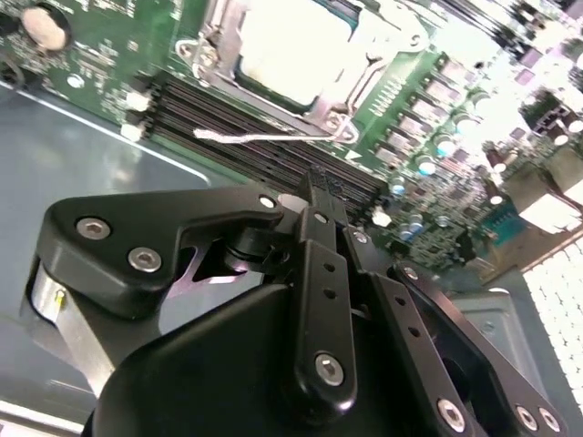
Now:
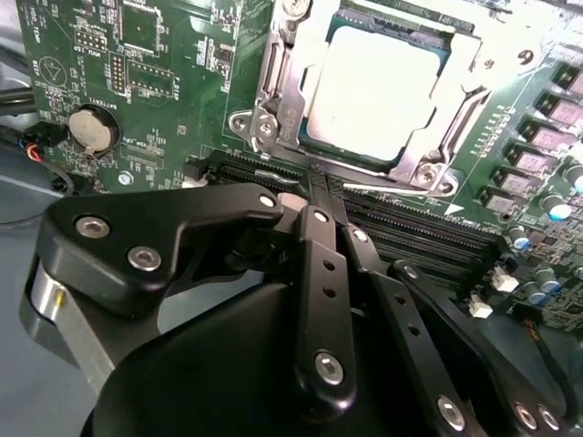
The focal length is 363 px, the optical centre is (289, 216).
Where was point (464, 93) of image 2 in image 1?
[368, 59]
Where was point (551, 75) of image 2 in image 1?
[433, 59]
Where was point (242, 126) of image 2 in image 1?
[188, 53]
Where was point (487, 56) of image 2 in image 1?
[387, 34]
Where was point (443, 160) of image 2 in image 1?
[347, 112]
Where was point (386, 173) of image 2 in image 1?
[302, 115]
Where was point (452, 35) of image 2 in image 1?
[360, 9]
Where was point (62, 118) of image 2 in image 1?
[15, 11]
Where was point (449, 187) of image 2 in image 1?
[351, 135]
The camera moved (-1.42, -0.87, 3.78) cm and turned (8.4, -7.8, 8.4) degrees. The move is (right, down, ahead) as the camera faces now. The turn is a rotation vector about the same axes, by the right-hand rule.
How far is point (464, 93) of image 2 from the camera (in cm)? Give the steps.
In image 1: (368, 59)
Lens distortion: small
Without the rotation = (368, 59) rotated by (-8.4, 7.8, -8.4) degrees = (396, 101)
Parallax in x = 396 - 464 = -68 px
Pixels from centre = 396 - 289 = 107 px
Depth = (focal length * move right - pixels from centre * move ahead) / parallax = (363 * (-1.42) - 107 * 3.78) / (-68) = (-515.46 - 404.46) / (-68) = -919.92 / (-68) = 13.5 cm
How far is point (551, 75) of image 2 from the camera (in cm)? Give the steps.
In image 1: (433, 59)
Lens distortion: small
Without the rotation = (433, 59) rotated by (-8.4, 7.8, -8.4) degrees = (462, 89)
Parallax in x = 462 - 551 = -89 px
Pixels from centre = 462 - 289 = 173 px
Depth = (focal length * move right - pixels from centre * move ahead) / parallax = (363 * (-1.42) - 173 * 3.78) / (-89) = (-515.46 - 653.94) / (-89) = -1169.4 / (-89) = 13.1 cm
